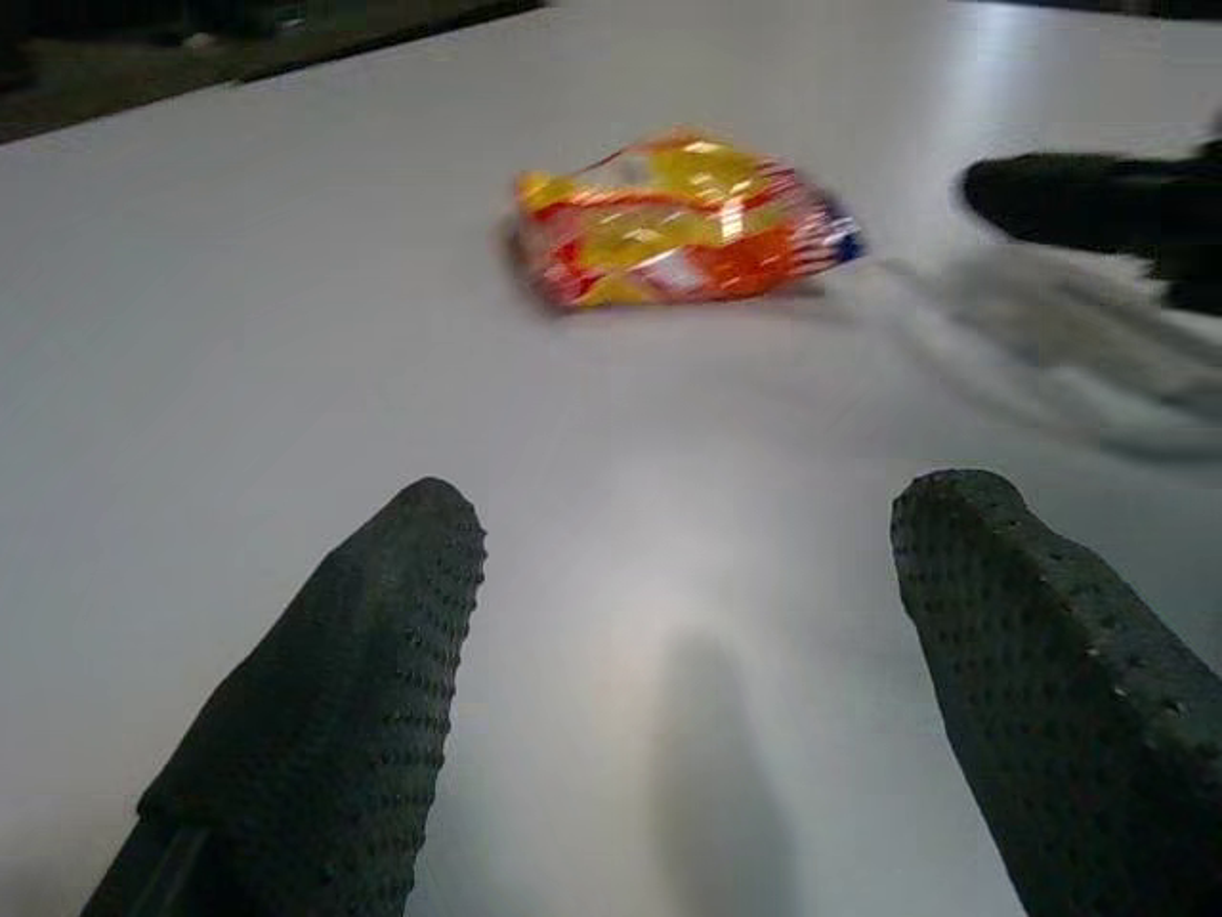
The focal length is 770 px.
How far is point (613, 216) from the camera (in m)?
0.299
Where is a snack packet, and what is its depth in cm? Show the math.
Pixel: (684, 218)
Edge pixels: (519, 227), (839, 207)
Size in pixels = √((839 − 519)² + (227 − 207)²) = 321 px
Physical size ≈ 12.4 cm
Depth = focal length × physical size ÷ size in pixels = 770 × 12.4 ÷ 321 = 29.7 cm
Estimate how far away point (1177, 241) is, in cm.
22.4
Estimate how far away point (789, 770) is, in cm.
14.6
